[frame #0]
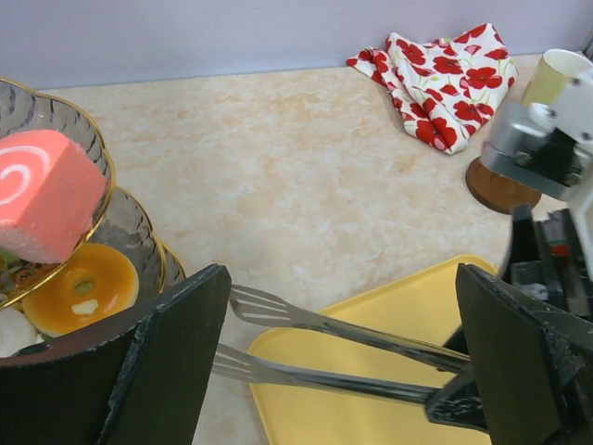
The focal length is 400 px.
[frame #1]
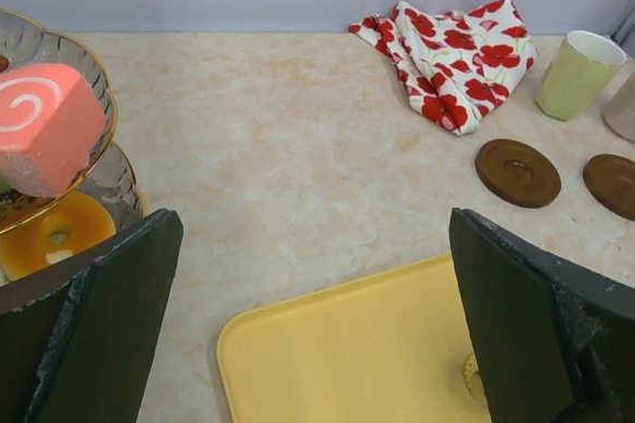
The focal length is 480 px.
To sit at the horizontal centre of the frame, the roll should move right.
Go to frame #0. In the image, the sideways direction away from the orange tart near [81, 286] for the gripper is right.
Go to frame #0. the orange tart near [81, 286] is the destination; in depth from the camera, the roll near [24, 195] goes farther
